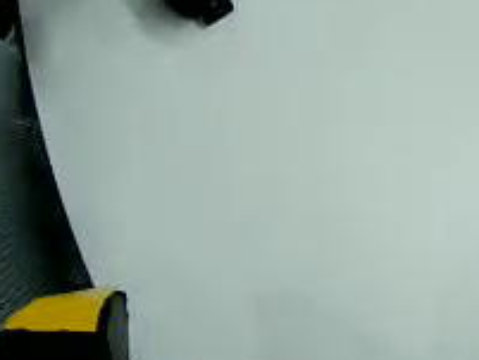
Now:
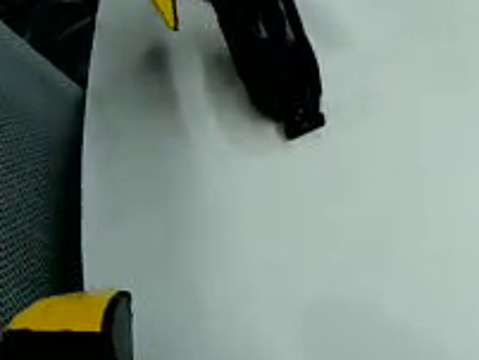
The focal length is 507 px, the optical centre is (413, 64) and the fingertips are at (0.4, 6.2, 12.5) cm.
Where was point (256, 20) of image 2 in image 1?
out of view
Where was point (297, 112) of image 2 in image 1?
[212, 4]
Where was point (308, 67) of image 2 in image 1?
out of view
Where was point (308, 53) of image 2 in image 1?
out of view
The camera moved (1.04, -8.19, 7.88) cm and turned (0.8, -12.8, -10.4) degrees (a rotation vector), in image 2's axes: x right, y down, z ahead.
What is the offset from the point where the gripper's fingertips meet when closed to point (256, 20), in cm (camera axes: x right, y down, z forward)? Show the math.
Match in image 1: out of view, so can't triangulate
Depth ≈ 26.6 cm
Right of the camera ≈ -8.6 cm
Down from the camera ≈ -2.4 cm
Offset = (right, down, depth) - fingertips = (-8.6, -2.4, 26.6) - (0.4, 6.2, 12.5) = (-9.0, -8.6, 14.1) cm
Between the fingers? no
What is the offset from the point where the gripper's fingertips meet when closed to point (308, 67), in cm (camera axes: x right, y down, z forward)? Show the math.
Match in image 1: out of view, so can't triangulate
Depth ≈ 28.0 cm
Right of the camera = (x - centre x) × depth / focal length = (308 - 413) × 28.0 / 507 = -5.8 cm
Down from the camera = (y - centre y) × depth / focal length = (67 - 64) × 28.0 / 507 = 0.2 cm
Offset = (right, down, depth) - fingertips = (-5.8, 0.2, 28.0) - (0.4, 6.2, 12.5) = (-6.2, -6.0, 15.5) cm
Between the fingers? no
